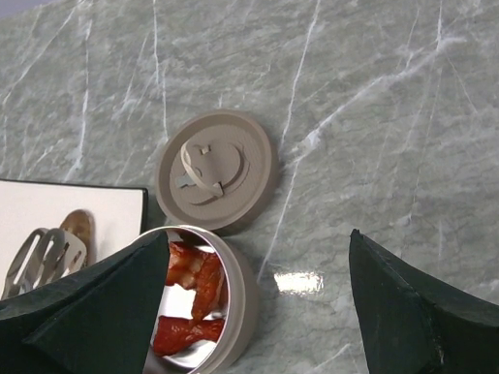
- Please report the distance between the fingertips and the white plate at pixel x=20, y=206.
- 36.0 centimeters
